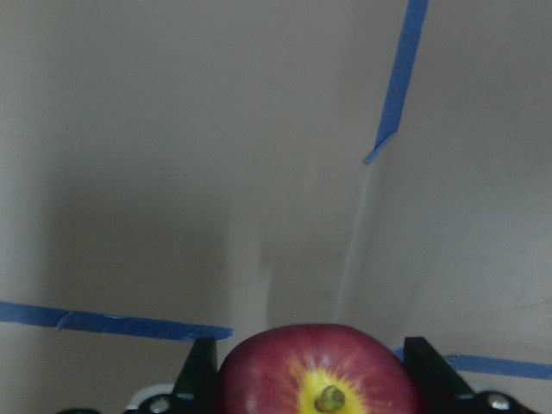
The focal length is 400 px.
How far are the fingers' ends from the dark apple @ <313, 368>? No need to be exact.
0.02 m.
